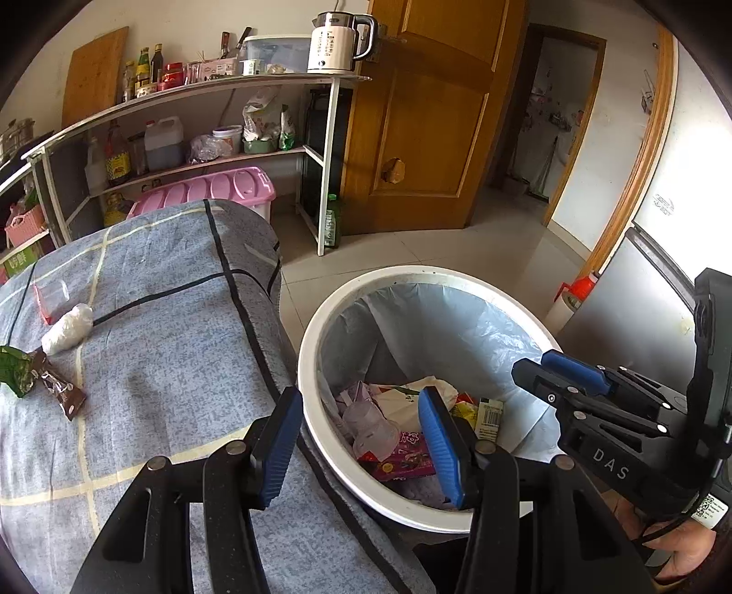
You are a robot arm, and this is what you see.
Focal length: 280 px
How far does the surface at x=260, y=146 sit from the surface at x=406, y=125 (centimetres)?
Approx. 60.4 cm.
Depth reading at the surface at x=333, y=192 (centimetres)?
Approx. 113.0 cm.
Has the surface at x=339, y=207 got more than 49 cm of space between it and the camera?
Yep.
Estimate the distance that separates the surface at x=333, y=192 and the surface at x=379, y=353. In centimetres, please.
Approx. 101.0 cm.
